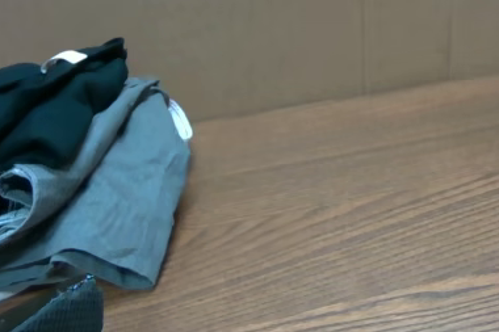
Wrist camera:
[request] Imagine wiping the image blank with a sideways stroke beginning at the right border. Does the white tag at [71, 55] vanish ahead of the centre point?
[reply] No.
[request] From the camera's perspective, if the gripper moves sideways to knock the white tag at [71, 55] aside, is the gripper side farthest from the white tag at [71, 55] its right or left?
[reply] Right.
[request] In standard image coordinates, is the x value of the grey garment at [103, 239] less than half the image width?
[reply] Yes.
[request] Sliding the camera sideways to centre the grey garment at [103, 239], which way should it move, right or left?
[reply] Left.
